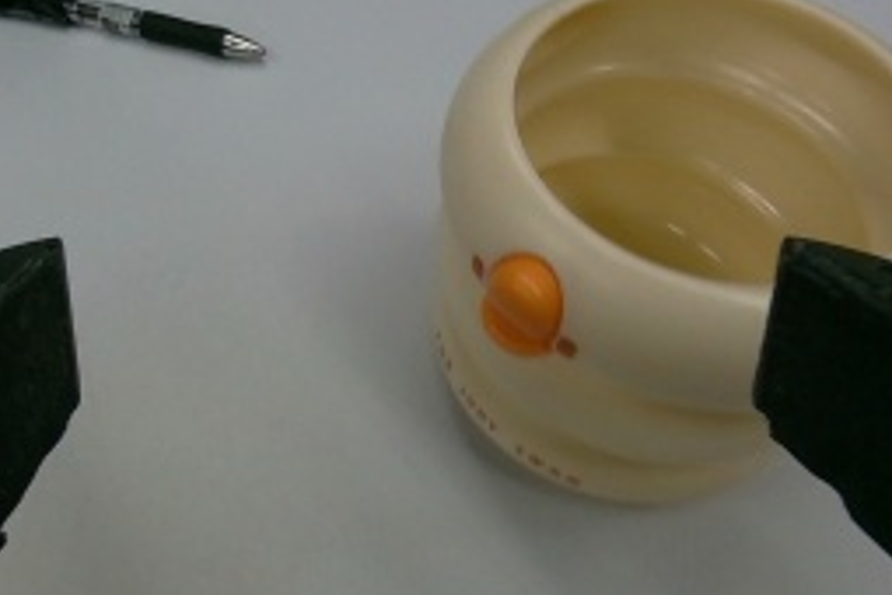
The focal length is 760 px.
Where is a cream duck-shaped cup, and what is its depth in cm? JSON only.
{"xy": [687, 120], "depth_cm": 19.3}
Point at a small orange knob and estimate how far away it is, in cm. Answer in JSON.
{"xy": [519, 306], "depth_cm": 14.0}
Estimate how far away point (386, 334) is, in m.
0.233
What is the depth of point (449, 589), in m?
0.192
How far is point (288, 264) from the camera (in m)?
0.250
